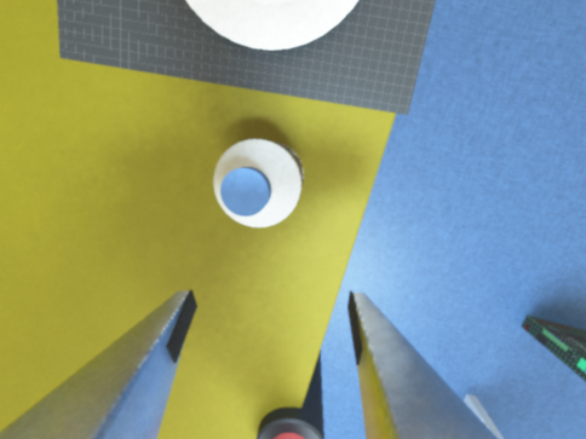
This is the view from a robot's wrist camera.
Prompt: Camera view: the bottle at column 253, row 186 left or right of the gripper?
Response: left

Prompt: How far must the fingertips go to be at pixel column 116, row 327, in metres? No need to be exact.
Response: 0.36 metres

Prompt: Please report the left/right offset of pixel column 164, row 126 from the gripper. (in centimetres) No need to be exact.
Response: 13 centimetres to the left

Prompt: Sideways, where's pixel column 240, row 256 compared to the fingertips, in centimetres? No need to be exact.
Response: 6 centimetres to the left

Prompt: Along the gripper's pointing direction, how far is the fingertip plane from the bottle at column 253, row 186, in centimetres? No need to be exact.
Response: 9 centimetres

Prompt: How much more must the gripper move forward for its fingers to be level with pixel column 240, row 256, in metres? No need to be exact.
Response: 0.19 metres

